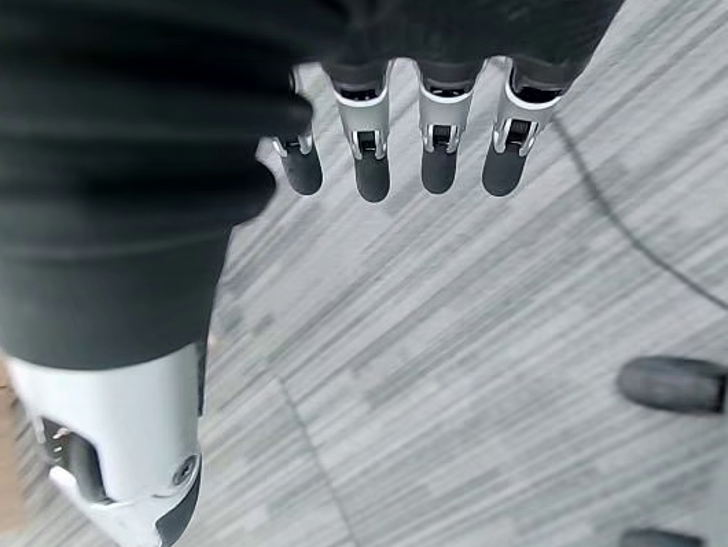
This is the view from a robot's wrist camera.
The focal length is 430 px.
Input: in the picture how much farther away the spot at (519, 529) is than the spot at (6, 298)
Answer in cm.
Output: 54.8 cm
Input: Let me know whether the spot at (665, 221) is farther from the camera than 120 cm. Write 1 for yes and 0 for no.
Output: 0
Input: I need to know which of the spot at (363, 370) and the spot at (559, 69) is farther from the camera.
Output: the spot at (363, 370)
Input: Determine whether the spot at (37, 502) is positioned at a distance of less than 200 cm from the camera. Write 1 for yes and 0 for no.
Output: 1
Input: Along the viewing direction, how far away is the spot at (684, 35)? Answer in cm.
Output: 57.5 cm
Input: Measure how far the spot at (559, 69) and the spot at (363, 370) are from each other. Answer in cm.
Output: 67.8 cm
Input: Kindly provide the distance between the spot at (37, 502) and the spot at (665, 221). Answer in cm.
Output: 165.6 cm
